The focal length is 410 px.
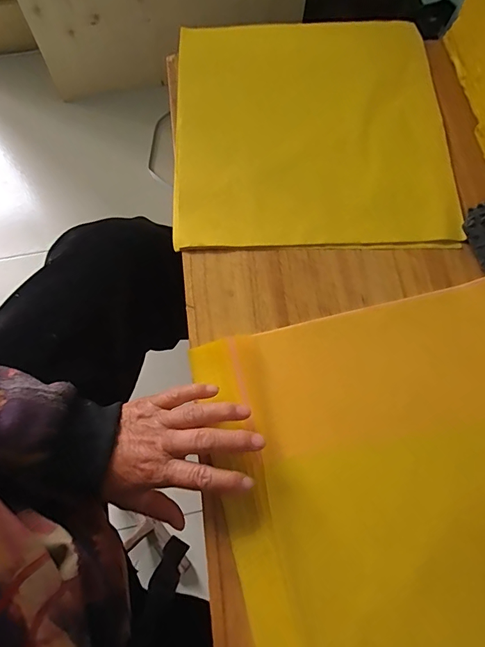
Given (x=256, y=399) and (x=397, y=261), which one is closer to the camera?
(x=256, y=399)

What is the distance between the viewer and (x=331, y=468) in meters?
0.355

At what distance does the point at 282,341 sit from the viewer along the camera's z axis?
38.2 centimetres

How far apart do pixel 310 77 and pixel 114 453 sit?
0.450 metres

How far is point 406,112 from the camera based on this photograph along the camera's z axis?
46.8cm

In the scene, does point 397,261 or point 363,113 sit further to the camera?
point 363,113

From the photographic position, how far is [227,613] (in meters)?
0.319

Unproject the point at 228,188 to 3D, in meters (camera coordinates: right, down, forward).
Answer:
(-0.014, -0.143, 0.432)

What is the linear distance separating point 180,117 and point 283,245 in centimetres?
18.7

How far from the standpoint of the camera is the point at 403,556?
0.332 metres

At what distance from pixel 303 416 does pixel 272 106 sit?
0.341 metres

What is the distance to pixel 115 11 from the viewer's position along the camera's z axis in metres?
0.867

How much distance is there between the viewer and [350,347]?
0.384 m

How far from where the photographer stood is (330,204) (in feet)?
1.418

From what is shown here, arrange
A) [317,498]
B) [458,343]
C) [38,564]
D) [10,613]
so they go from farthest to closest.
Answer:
1. [458,343]
2. [317,498]
3. [38,564]
4. [10,613]

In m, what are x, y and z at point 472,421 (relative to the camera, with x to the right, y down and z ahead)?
(0.207, 0.088, 0.366)

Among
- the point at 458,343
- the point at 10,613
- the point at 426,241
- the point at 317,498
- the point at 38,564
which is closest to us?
the point at 10,613

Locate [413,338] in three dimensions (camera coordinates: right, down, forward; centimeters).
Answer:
(16.2, 1.4, 38.5)

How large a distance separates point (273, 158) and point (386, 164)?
12.5cm

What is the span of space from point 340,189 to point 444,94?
18.9 cm

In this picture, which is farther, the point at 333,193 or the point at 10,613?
the point at 333,193

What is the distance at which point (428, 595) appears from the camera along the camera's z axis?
32.2 cm

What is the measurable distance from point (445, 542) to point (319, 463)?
0.390ft
